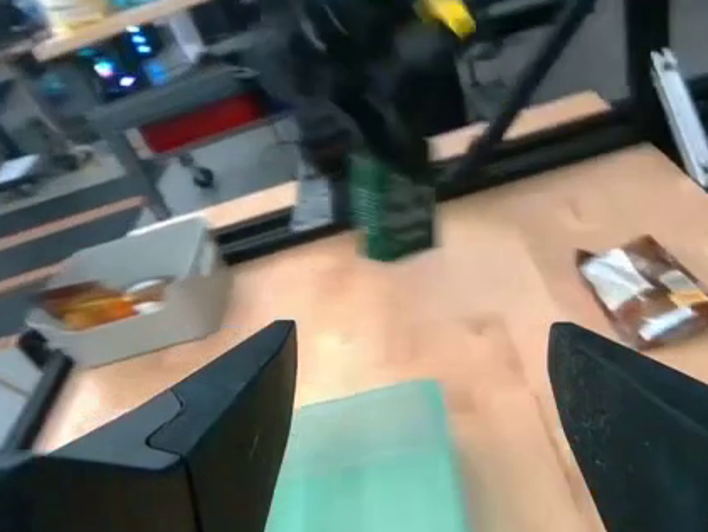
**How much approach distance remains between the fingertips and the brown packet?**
approx. 0.308 m

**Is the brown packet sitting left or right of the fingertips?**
right

